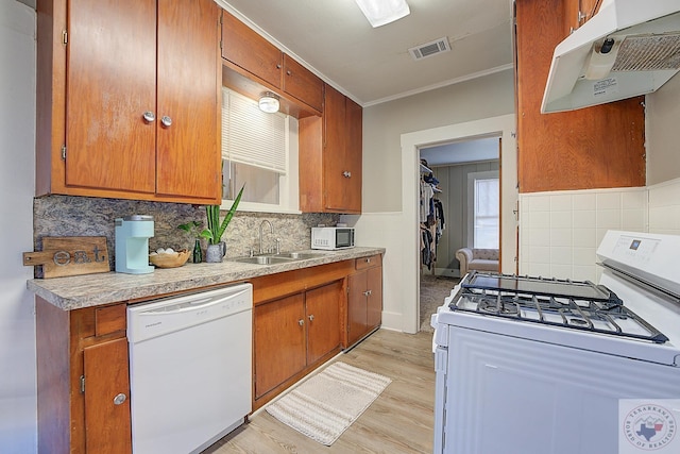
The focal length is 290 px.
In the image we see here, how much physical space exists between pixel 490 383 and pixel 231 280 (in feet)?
4.02

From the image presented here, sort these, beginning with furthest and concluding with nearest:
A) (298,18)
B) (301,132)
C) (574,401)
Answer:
(301,132) > (298,18) > (574,401)

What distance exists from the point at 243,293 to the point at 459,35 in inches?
93.4

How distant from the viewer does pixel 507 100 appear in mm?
2648

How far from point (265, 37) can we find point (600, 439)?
8.82 ft

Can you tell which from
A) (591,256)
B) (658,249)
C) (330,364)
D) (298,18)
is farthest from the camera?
(330,364)

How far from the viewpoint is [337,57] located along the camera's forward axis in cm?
251

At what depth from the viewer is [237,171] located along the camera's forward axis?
244 centimetres

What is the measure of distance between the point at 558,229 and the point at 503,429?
48.1 inches

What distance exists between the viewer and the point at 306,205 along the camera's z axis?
2885 millimetres

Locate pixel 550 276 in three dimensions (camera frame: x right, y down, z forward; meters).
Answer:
(1.16, 0.28, 1.62)

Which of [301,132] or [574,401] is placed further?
[301,132]

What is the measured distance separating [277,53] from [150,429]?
245cm

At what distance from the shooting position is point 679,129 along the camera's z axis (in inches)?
46.0

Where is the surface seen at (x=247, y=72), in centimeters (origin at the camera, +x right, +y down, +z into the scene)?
(-65, -107, 205)

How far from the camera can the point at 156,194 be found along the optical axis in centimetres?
156

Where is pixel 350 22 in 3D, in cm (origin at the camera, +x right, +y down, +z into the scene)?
(7, -143, 206)

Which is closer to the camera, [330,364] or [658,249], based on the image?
[658,249]

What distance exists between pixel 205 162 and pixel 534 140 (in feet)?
6.24

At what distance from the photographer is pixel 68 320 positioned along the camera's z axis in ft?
3.41

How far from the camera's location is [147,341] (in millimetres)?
1185

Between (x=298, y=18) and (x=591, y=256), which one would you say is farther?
(x=298, y=18)

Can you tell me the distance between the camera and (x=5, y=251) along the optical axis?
4.38 feet
